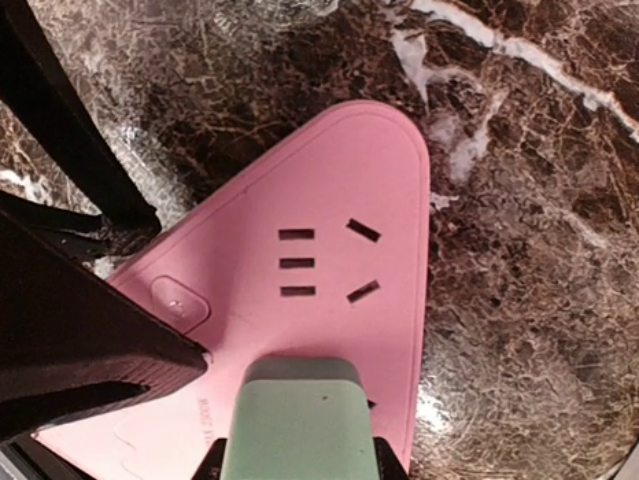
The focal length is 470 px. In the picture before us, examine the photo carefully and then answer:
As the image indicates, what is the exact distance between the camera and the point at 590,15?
10.4 cm

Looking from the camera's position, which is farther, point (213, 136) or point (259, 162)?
point (213, 136)

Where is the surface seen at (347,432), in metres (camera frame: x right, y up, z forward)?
(0.005, -0.033, 0.076)

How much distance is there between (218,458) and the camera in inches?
3.25

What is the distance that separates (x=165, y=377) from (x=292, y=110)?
78 mm

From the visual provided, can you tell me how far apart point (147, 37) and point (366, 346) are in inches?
4.28

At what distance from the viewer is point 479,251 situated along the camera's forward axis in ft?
0.413

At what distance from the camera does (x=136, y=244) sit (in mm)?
118

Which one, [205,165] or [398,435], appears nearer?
[398,435]

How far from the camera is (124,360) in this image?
60 mm

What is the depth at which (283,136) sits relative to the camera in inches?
5.03

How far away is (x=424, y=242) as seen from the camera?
0.099m

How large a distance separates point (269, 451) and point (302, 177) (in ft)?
0.174

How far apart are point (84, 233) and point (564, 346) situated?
13.8 cm

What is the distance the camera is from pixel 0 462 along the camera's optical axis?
0.193 metres

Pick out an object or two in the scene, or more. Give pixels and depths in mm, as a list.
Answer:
- pink strip [324, 206]: 96 mm
- pale green plug [290, 453]: 70 mm

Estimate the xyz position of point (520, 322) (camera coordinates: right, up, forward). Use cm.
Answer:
(5.9, -2.5, 12.8)
